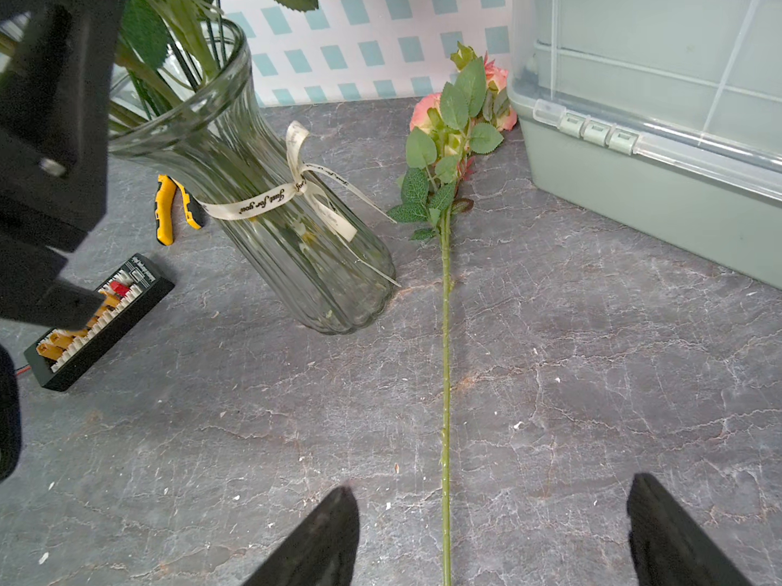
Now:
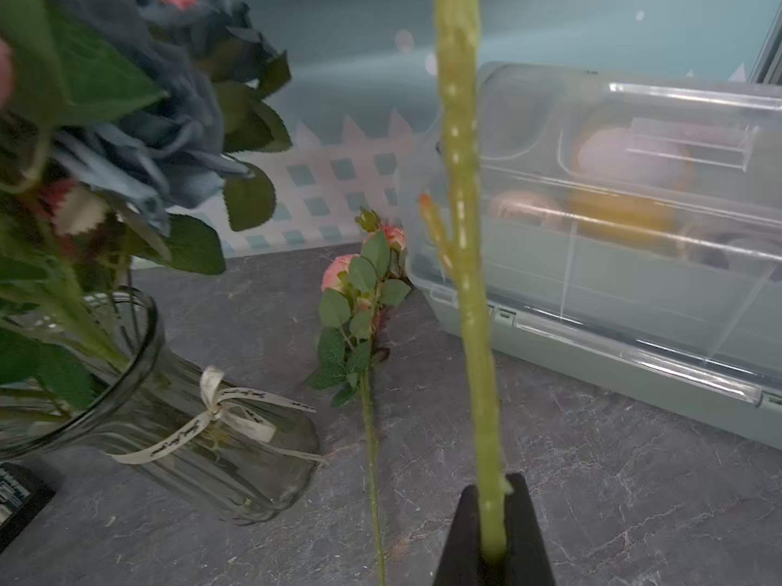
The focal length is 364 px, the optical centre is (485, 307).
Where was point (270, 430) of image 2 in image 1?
[352, 229]
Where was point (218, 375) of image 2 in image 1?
[304, 133]
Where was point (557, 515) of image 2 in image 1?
[643, 387]
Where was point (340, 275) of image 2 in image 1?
[430, 113]
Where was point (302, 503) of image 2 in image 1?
[376, 328]
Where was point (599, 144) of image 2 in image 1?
out of view
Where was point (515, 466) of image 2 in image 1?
[600, 331]
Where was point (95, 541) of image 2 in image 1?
[202, 328]
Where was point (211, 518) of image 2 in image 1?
[295, 327]
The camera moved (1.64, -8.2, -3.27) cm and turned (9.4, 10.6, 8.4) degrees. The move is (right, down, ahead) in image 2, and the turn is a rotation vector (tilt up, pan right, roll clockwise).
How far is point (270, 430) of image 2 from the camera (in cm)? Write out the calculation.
Match in image 1: (352, 229)
Lens distortion: small, but non-square pixels can throw off triangulation
Depth ≈ 29.0 cm
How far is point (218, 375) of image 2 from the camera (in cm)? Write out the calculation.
Match in image 1: (304, 133)
Lens distortion: small, but non-square pixels can throw off triangulation
Depth ≈ 23.2 cm
